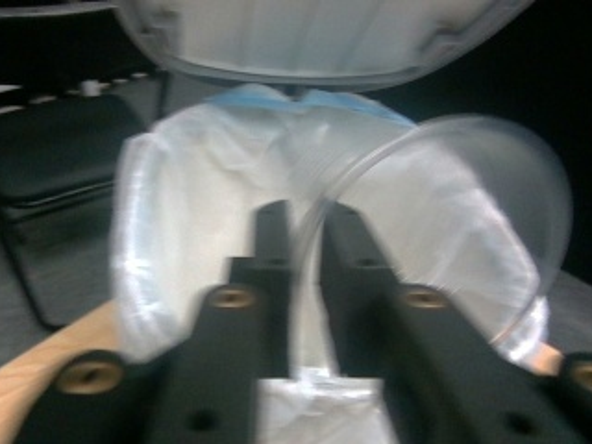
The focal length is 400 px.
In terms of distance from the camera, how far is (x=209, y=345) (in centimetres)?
6.0

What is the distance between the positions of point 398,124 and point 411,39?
0.176 ft

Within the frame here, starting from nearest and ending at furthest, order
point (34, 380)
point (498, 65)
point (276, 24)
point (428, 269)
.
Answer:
point (276, 24), point (428, 269), point (34, 380), point (498, 65)

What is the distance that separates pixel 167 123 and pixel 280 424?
0.184 meters

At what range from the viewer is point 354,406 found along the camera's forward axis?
0.432ft

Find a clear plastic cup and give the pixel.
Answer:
(467, 204)

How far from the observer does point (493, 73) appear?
1.194m

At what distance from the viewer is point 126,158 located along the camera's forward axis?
228 millimetres

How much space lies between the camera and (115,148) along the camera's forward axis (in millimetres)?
934

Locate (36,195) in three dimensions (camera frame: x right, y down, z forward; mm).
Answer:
(-546, -56, 802)

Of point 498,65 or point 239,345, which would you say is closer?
point 239,345

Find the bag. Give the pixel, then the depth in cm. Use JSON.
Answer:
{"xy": [180, 232], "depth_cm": 24.7}

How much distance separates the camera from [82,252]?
1258 millimetres

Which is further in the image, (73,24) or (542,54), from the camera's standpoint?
(542,54)

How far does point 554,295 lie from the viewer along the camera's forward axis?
1.278 m

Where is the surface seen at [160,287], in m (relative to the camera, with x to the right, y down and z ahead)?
(-0.054, 0.026, 0.155)

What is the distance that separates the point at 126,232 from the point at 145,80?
7.868 feet

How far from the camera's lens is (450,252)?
0.763 feet

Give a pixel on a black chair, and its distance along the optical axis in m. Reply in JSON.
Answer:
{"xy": [50, 148], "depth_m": 0.903}

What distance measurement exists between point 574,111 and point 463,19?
3.613 feet
